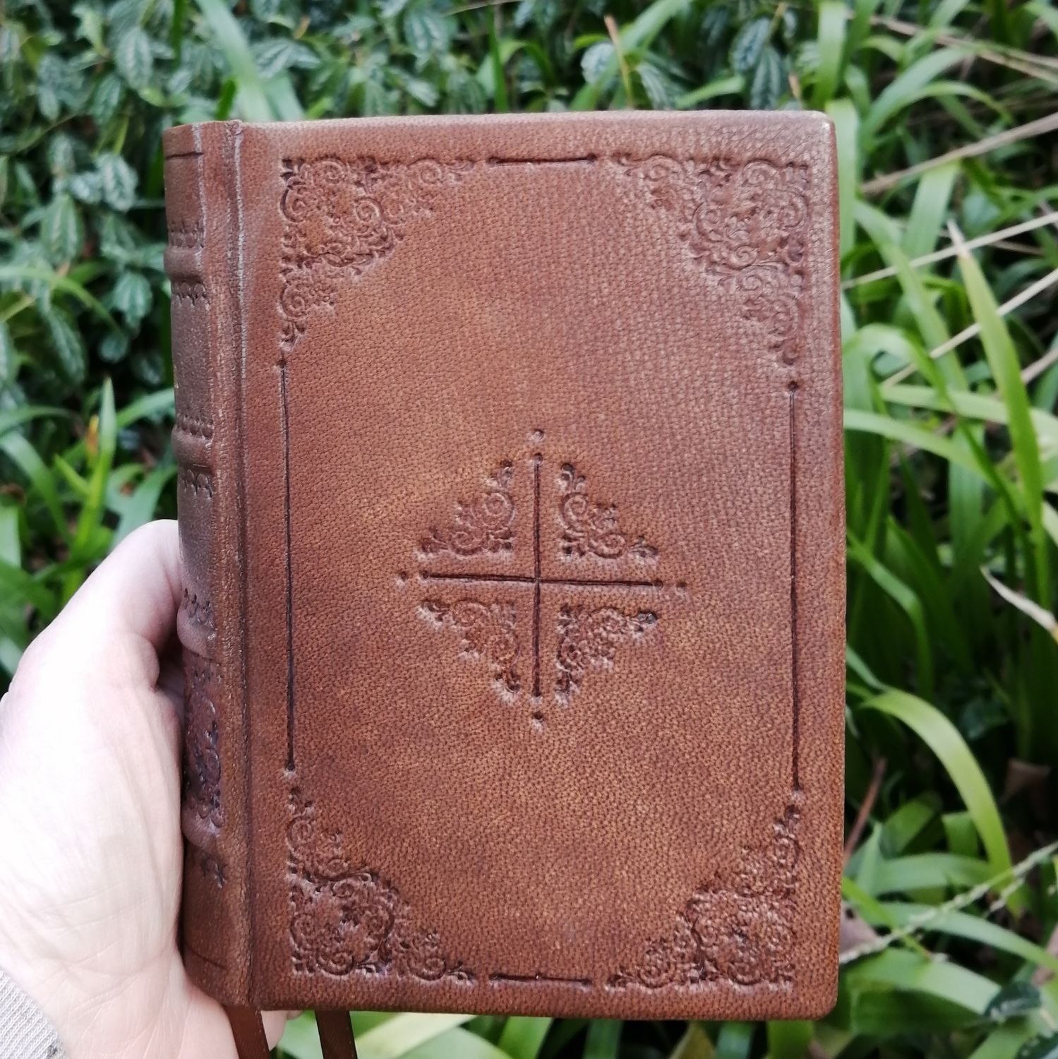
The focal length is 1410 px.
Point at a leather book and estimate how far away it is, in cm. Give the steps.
Location: (508, 563)
Edge pixels: (495, 118), (527, 1008)
Size in pixels = √((527 − 495)² + (1008 − 118)²) = 891 px
Real size ≈ 16.0 cm
Depth = focal length × real size / size in pixels = 1410 × 16.0 / 891 = 25.3 cm
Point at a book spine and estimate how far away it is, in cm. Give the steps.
Location: (209, 555)
Edge pixels: (202, 129), (221, 1000)
Size in pixels = √((221 − 202)² + (1000 − 129)²) = 871 px
Real size ≈ 15.7 cm
Depth = focal length × real size / size in pixels = 1410 × 15.7 / 871 = 25.4 cm
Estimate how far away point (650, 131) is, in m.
0.25
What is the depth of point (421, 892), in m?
0.26
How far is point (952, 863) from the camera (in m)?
0.30
